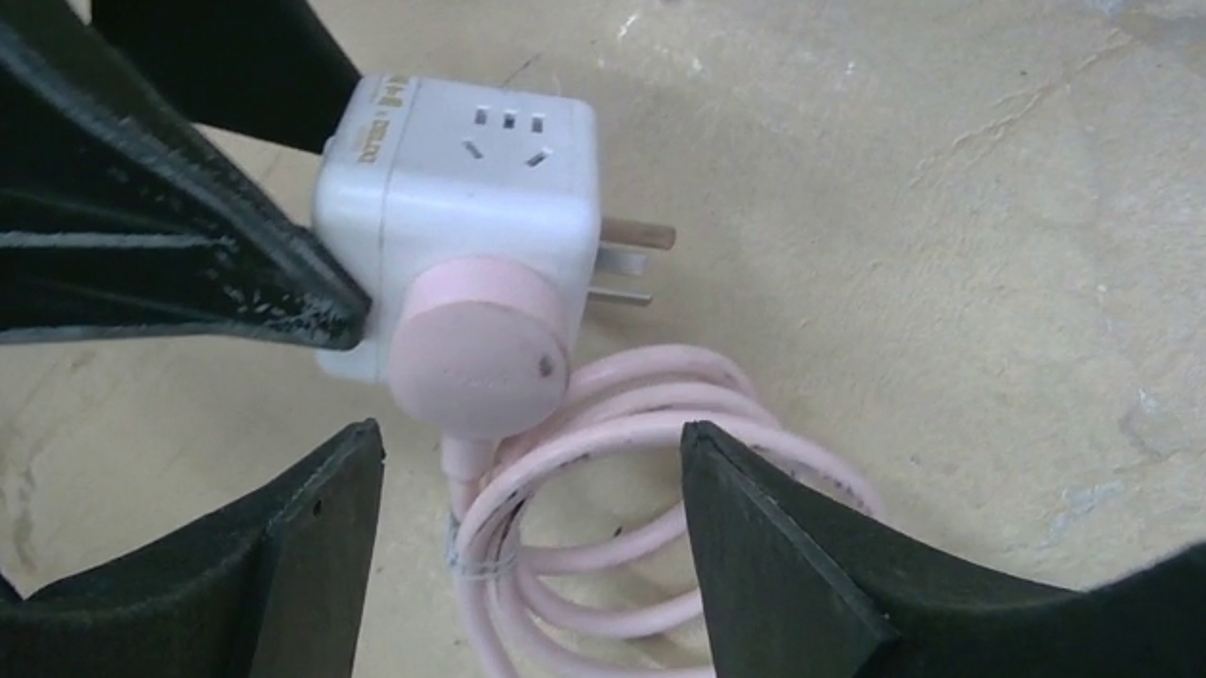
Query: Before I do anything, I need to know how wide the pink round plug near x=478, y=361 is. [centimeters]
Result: Roughly 3.5 centimeters
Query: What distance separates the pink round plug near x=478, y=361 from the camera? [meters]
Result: Roughly 0.161 meters
